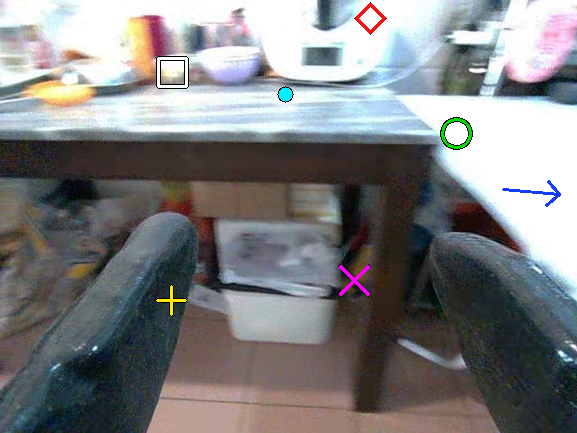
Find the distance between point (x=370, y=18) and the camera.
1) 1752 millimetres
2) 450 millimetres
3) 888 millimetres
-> 3
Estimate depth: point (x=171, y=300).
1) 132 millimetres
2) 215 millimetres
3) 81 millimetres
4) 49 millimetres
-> 3
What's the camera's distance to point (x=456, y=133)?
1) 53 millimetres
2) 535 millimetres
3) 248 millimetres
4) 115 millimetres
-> 2
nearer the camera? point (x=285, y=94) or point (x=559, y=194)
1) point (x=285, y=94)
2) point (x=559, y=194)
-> 2
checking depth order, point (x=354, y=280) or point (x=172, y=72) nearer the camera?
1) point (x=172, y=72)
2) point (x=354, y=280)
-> 1
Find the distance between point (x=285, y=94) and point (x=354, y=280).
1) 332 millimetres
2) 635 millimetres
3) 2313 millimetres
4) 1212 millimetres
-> 2
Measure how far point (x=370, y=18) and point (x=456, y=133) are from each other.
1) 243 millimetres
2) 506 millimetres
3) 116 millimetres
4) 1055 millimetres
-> 2
